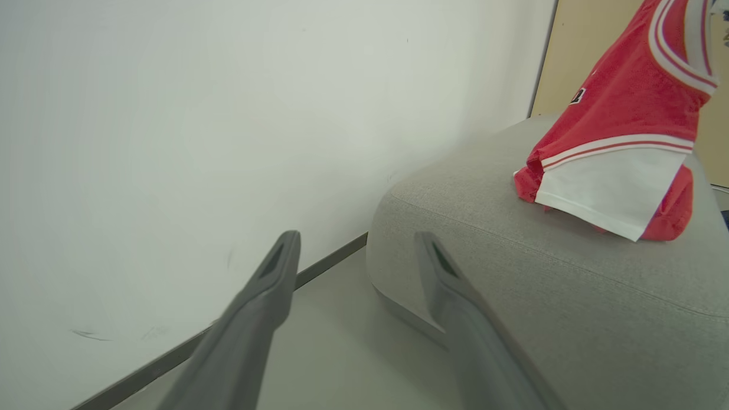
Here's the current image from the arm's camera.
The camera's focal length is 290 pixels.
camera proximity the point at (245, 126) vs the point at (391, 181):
point at (245, 126)
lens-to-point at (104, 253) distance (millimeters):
429
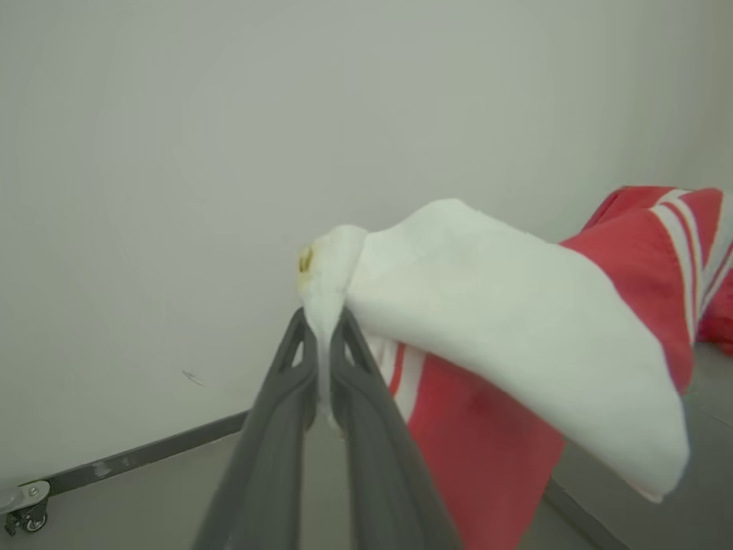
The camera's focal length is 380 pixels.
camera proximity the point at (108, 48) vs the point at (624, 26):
point at (108, 48)
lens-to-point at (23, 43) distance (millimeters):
391
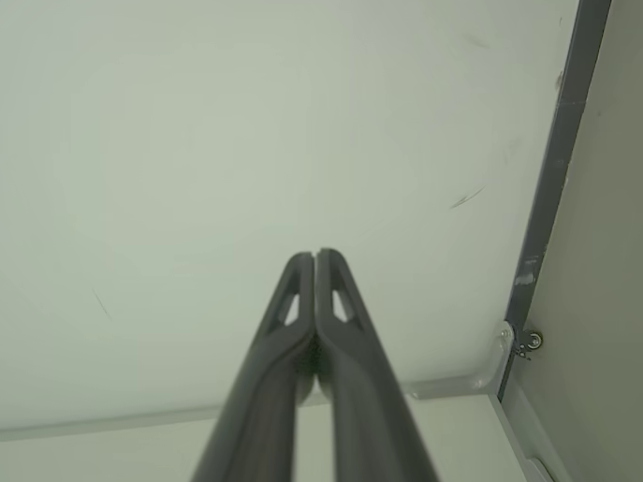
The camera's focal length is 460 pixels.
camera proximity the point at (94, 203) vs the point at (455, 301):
point at (94, 203)
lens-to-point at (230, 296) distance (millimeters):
830
